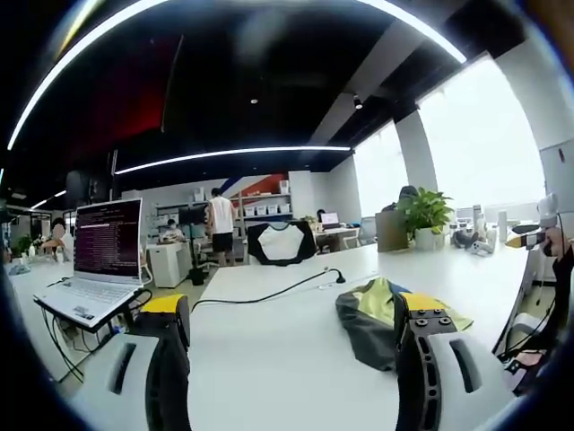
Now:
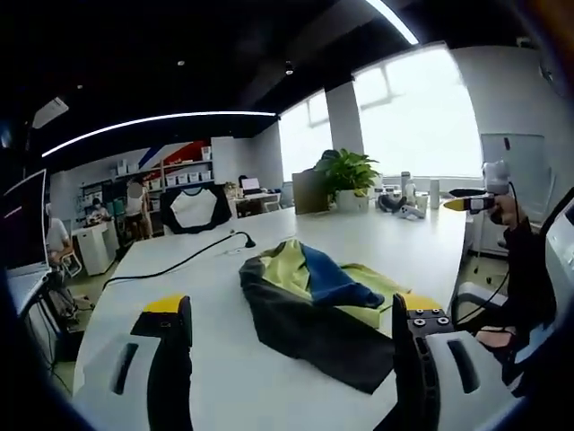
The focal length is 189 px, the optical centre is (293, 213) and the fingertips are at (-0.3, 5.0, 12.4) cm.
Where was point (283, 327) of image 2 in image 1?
[378, 348]
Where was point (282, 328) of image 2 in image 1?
[377, 348]
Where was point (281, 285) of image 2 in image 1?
[373, 316]
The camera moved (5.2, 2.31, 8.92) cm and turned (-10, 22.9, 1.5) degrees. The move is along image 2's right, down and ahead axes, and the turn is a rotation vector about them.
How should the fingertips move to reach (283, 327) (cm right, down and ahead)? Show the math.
In image 1: (378, 348)
Lens distortion: too large to triangulate
Estimated depth ≈ 22.8 cm
Right of the camera ≈ -1.4 cm
Down from the camera ≈ 15.9 cm
Offset = (right, down, depth) − fingertips = (-1.4, 15.9, 22.8) − (-0.3, 5.0, 12.4) = (-1.1, 10.9, 10.4) cm
Between the fingers? no
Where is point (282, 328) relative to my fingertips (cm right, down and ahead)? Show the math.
In image 1: (377, 348)
Lens distortion: too large to triangulate
Estimated depth ≈ 22.7 cm
Right of the camera ≈ -1.5 cm
Down from the camera ≈ 16.0 cm
Offset = (right, down, depth) − fingertips = (-1.5, 16.0, 22.7) − (-0.3, 5.0, 12.4) = (-1.2, 11.0, 10.3) cm
Between the fingers? no
